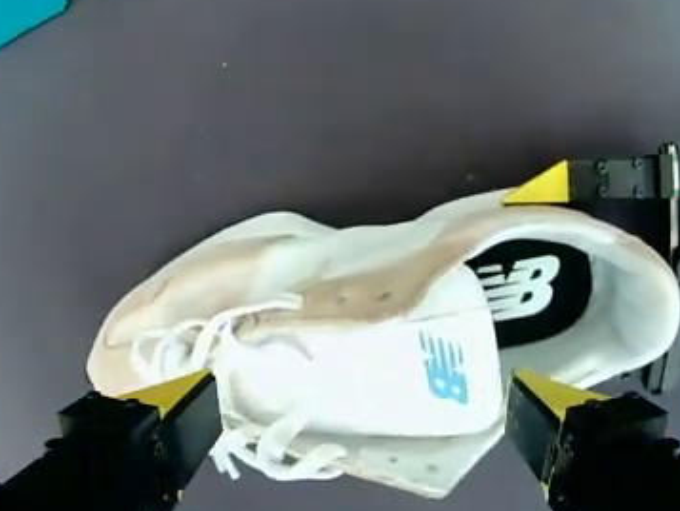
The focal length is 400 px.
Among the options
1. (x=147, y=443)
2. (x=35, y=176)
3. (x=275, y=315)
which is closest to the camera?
(x=147, y=443)

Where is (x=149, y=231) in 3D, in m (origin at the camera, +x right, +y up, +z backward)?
(-0.117, 0.013, -0.228)

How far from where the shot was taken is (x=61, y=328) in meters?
0.242

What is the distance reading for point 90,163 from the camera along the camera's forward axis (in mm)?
222

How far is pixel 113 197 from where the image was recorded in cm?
22.5

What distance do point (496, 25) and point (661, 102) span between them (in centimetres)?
13.8

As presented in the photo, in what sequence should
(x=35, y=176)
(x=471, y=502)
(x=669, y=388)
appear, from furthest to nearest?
(x=471, y=502), (x=35, y=176), (x=669, y=388)

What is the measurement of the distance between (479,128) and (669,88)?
0.542 feet

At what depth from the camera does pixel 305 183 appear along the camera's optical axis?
0.220 meters

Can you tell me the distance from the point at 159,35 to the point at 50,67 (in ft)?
0.315

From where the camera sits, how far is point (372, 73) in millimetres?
209

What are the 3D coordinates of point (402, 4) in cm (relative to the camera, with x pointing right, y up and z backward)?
(3.5, 14.6, -20.1)

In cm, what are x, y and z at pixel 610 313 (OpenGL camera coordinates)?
(12.5, -3.0, -15.6)

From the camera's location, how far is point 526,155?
21.3 cm

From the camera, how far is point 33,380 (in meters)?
0.253

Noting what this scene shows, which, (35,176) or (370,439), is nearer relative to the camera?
(370,439)

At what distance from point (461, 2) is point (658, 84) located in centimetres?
15.7

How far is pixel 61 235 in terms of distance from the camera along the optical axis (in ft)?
0.756

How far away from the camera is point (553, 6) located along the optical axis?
7.73 inches

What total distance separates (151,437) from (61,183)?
23.0 cm

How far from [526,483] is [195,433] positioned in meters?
0.272

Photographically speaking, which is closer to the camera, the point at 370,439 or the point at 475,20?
the point at 370,439

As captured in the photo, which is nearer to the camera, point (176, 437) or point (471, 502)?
point (176, 437)
